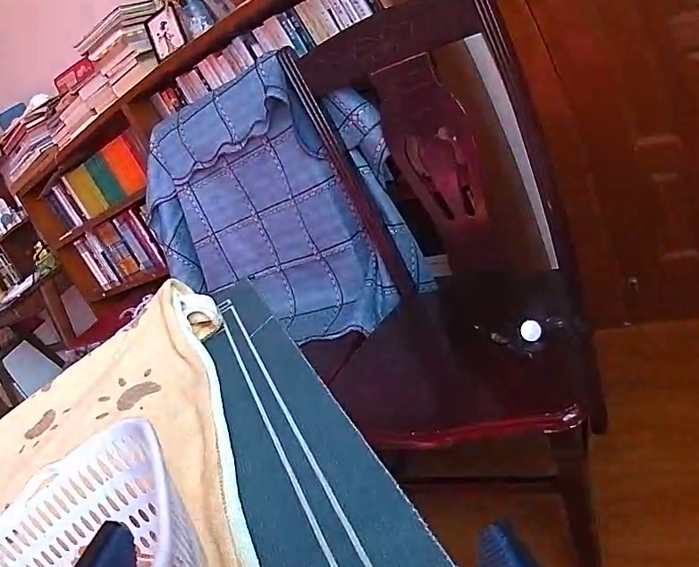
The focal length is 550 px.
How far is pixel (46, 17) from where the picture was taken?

159.7 cm

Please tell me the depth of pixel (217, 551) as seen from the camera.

25.0 cm

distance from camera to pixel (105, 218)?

172.7 cm

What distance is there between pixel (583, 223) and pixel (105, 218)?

145.6 cm

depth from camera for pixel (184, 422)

38.8 cm

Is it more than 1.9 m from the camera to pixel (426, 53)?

No

